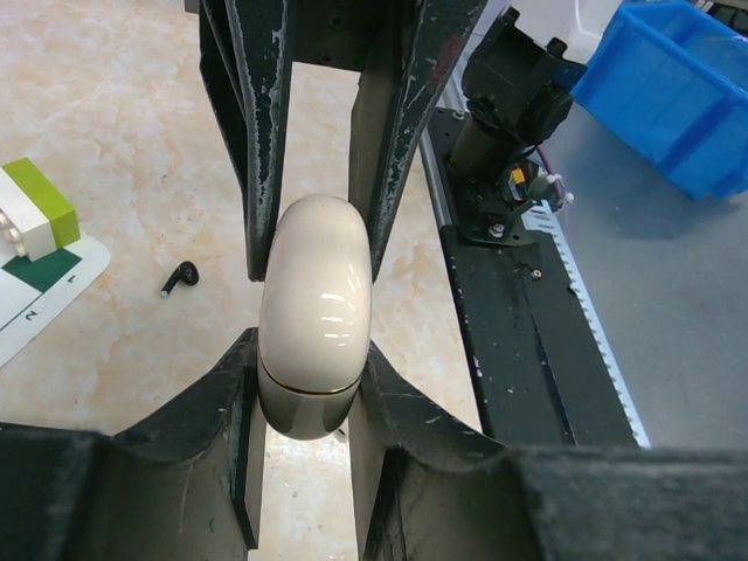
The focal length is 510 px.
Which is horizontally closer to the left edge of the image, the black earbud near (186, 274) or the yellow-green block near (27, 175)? The yellow-green block.
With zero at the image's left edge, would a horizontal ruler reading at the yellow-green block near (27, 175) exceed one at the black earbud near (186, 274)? No.
